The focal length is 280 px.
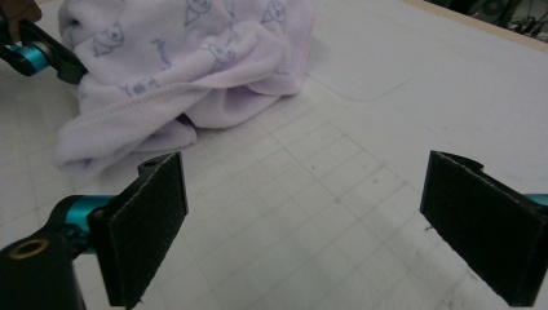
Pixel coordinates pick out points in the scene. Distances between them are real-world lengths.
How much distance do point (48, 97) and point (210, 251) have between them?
235 mm

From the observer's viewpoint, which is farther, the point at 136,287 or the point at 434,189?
the point at 434,189

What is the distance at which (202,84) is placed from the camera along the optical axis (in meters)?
0.189

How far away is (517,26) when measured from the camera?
153.0 centimetres

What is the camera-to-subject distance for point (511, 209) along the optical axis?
6.5cm

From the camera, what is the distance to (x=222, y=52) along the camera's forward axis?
20.1cm

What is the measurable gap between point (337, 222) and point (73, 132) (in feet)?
0.562

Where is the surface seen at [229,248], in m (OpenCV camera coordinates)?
(-0.026, 0.056, 0.166)

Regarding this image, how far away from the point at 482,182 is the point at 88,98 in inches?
8.48

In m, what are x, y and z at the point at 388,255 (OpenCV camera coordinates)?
(0.066, 0.058, 0.161)

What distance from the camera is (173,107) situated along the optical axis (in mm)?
186

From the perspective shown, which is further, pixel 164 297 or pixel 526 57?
pixel 526 57

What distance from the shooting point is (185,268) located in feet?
0.521

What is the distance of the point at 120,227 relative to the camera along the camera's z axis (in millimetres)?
64

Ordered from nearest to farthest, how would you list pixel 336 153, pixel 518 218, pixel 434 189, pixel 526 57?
pixel 518 218
pixel 434 189
pixel 336 153
pixel 526 57

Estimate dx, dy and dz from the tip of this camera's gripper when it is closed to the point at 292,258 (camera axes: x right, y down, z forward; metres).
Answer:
(0.002, 0.053, 0.048)

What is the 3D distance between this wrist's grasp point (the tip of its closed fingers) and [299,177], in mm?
87

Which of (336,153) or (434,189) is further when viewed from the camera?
(336,153)

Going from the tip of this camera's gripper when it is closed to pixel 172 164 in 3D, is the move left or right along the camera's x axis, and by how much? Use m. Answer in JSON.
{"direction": "left", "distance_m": 0.042}

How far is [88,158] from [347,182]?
16.9 cm

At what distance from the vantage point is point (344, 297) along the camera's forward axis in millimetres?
147

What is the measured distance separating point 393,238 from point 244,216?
92 mm

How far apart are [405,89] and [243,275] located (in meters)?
0.219

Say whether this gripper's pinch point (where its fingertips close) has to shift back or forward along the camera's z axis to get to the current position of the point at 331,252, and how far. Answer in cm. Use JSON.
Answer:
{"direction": "forward", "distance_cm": 5.1}

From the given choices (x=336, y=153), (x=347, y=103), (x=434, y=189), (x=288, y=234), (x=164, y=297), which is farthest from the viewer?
(x=347, y=103)

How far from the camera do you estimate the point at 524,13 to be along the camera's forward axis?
157.5 centimetres

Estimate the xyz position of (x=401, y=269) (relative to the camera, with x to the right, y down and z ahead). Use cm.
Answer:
(7.1, 6.4, 15.6)
